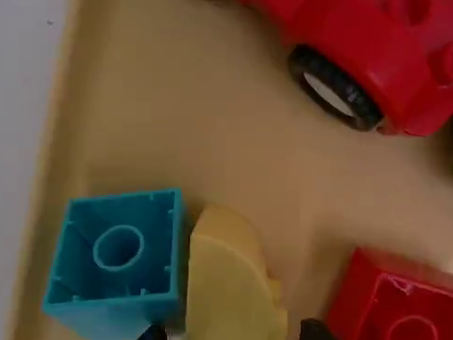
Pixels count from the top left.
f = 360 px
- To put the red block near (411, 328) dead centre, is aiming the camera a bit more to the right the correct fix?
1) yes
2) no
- 1
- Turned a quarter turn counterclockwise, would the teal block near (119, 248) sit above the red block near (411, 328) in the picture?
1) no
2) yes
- 1
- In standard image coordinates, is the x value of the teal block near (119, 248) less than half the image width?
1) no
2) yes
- 2
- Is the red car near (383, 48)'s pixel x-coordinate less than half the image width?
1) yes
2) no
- 2
